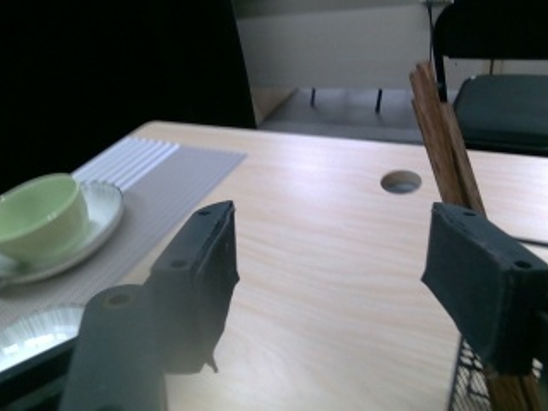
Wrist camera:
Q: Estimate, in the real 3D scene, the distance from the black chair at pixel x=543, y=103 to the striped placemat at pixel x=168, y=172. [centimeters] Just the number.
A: 93.2
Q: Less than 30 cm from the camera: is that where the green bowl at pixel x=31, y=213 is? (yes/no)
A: No
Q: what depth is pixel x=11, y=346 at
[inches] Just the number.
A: 14.1
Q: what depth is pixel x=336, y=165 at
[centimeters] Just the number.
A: 51.1
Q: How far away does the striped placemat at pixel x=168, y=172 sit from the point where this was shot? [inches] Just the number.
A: 23.8
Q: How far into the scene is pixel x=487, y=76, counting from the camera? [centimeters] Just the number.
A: 107.0
